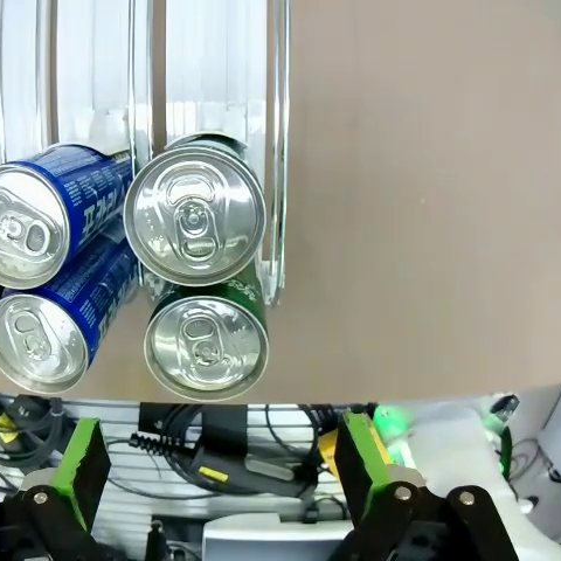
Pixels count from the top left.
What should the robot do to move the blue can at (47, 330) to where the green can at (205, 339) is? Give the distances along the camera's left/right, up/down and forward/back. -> 2.7 inches to the right / 0.1 inches down / 0.0 inches forward
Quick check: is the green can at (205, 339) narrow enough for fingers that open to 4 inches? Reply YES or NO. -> YES
